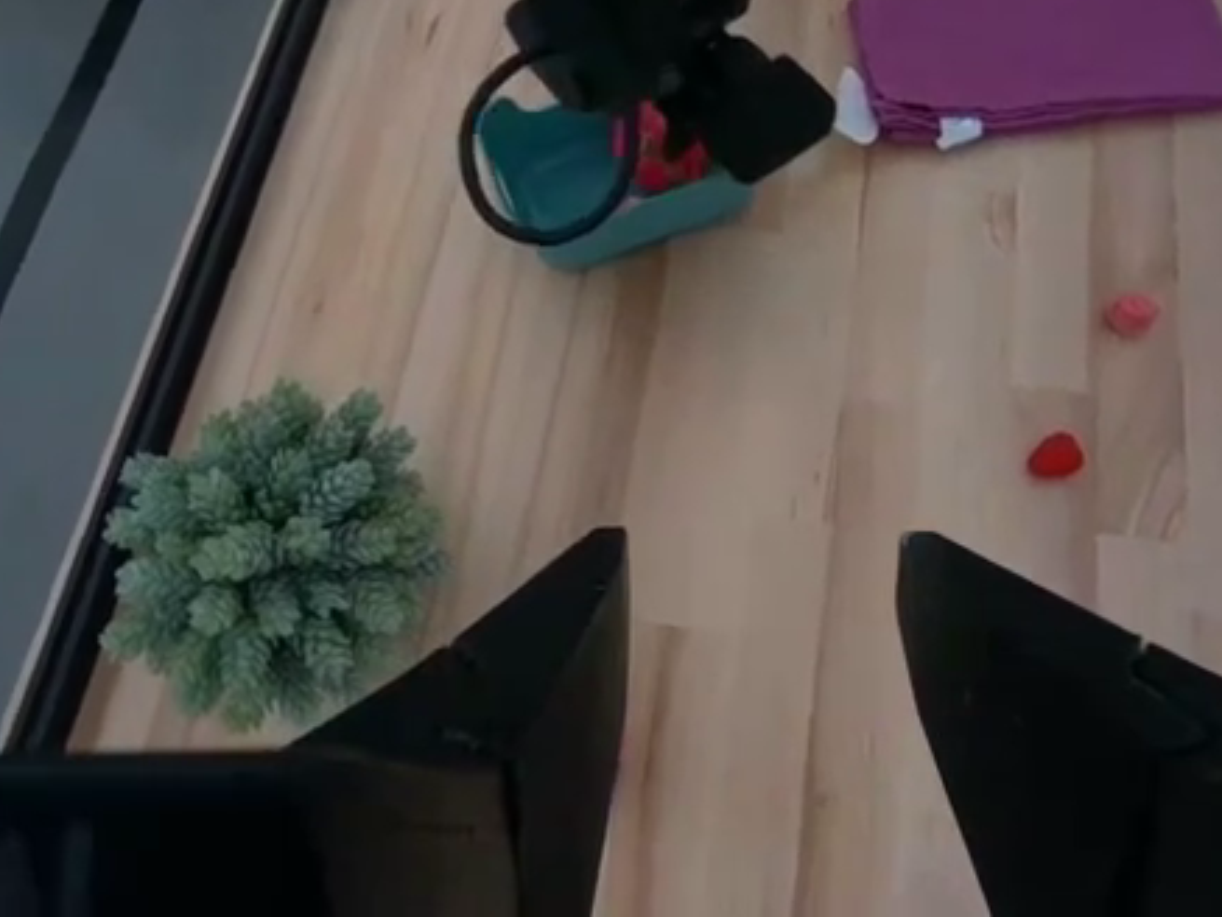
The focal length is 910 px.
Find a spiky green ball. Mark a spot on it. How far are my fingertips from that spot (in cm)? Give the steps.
Where the fingertips would meet: pixel (763, 580), depth ≈ 11.0 cm
Spiky green ball: pixel (272, 526), depth ≈ 37.0 cm
Forward = object depth − fingertip depth = 37.0 − 11.0 = 26.0 cm
Right of the fingertips ≈ -17.7 cm
Down from the fingertips ≈ 2.4 cm
Straight-line distance = √(forward² + right² + down²) = √(26.0² + (-17.7)² + 2.4²) = 31.5 cm
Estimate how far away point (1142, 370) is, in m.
0.501
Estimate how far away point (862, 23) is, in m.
0.578
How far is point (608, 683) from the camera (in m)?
0.090
